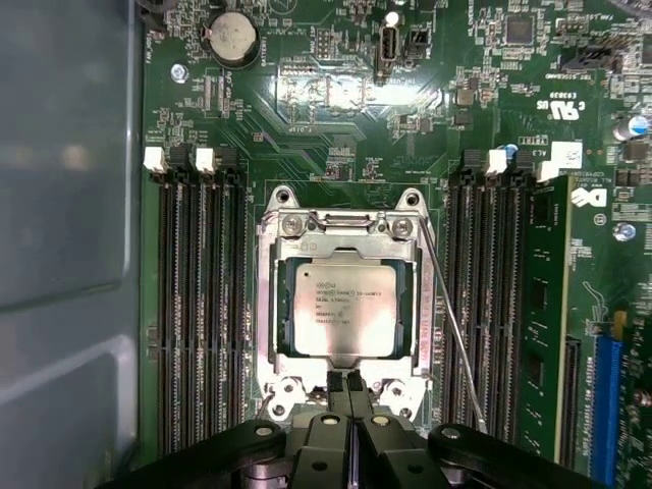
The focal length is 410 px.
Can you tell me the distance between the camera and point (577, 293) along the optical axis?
17.9cm

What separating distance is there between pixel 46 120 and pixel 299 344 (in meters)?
0.121

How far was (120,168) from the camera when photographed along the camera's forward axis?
16.8 cm

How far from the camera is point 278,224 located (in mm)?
175

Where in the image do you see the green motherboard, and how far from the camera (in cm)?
(335, 133), 17.8 cm

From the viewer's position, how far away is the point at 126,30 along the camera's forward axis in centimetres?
16.9

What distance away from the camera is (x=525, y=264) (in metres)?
0.173

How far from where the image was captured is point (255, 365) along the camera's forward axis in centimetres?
18.1

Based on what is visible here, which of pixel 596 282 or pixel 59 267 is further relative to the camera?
pixel 596 282

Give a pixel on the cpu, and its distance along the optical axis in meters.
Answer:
[346, 305], 0.172 meters

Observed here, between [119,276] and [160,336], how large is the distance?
0.032 metres

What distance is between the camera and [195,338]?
18.0cm

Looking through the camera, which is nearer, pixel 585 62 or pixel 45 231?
pixel 45 231

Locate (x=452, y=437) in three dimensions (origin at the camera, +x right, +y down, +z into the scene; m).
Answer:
(0.034, 0.049, 0.107)

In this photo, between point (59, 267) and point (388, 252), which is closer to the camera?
point (59, 267)

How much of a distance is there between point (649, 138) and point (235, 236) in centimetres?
18.7

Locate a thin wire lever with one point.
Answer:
(456, 328)

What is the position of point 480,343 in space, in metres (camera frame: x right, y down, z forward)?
(0.069, 0.041, 0.178)

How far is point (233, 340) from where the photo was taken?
180 mm

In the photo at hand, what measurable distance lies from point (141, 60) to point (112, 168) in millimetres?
54
